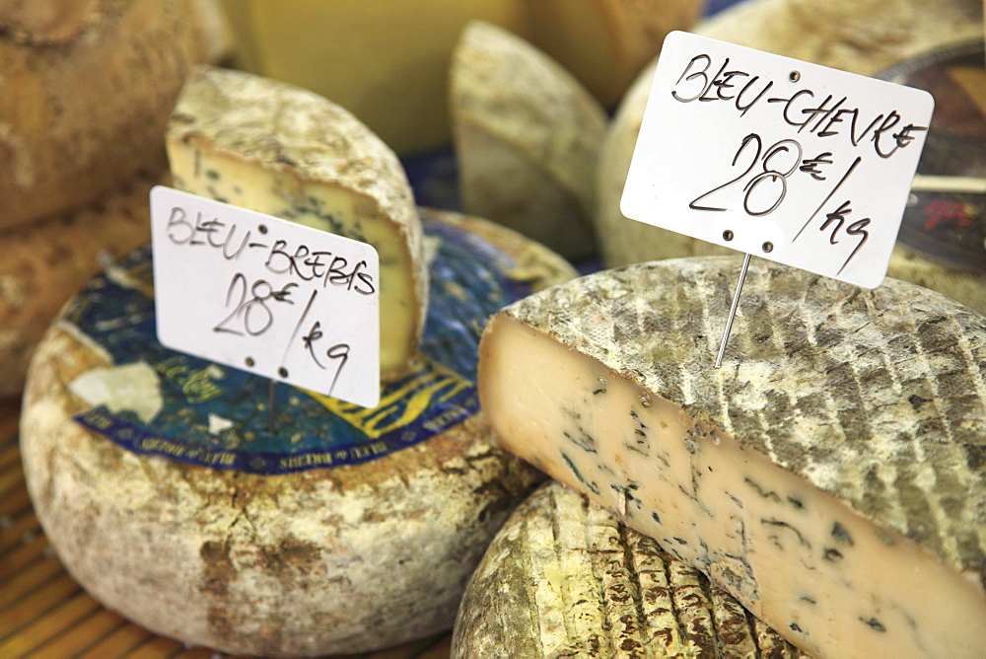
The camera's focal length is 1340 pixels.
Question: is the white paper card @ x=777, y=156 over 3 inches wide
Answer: Yep.

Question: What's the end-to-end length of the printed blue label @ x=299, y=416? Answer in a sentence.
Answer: Along its longest axis, the printed blue label @ x=299, y=416 measures 7.6 inches.

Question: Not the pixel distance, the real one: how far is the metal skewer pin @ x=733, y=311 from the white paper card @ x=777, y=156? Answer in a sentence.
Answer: The actual distance between the metal skewer pin @ x=733, y=311 and the white paper card @ x=777, y=156 is close to 2.2 inches.

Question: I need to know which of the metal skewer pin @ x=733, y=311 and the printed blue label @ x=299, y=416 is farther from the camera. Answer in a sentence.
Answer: When the metal skewer pin @ x=733, y=311 and the printed blue label @ x=299, y=416 are compared by camera distance, the farther is the printed blue label.

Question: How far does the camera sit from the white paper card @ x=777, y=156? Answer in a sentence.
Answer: Judging by eye, the white paper card @ x=777, y=156 is 18.3 inches from the camera.

